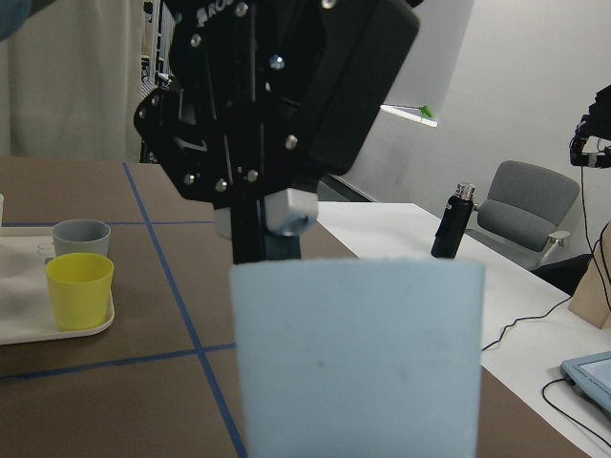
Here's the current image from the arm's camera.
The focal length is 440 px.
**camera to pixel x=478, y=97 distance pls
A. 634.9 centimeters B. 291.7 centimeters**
B.

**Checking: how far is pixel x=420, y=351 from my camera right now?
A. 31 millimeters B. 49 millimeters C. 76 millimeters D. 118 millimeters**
D.

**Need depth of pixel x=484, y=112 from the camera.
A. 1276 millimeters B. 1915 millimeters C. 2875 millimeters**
C.

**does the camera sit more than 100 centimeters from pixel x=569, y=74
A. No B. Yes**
B.

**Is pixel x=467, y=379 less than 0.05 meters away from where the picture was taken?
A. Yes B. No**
B.

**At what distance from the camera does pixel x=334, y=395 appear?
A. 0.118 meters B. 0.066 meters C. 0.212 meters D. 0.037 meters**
A.

